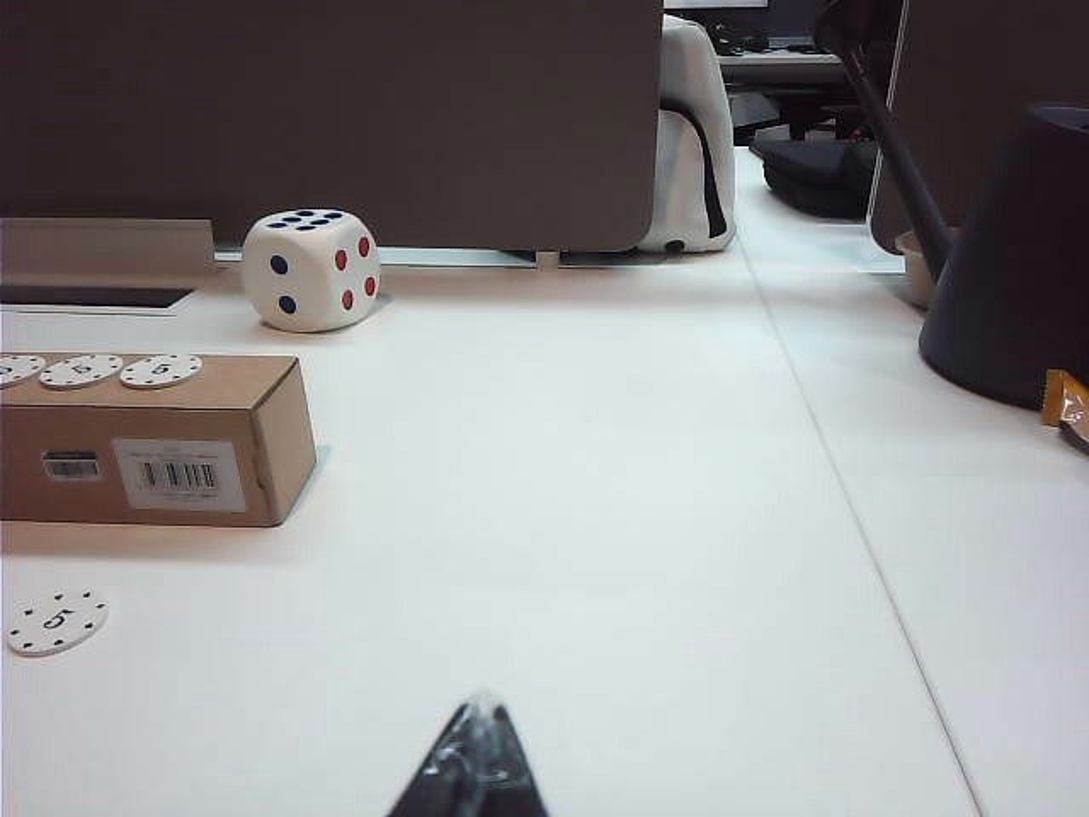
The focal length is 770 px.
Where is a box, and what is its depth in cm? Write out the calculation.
Location: (213, 450)
Endpoints: (157, 388), (157, 523)
Apparent span = 523 - 388 = 135 px
Physical span ≈ 7.0 cm
Depth = focal length · physical span / apparent span = 770 · 7.0 / 135 = 39.9 cm
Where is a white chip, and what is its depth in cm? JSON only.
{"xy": [160, 370], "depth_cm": 39.9}
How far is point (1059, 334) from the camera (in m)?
0.476
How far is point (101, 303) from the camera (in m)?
0.687
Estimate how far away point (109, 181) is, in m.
0.753
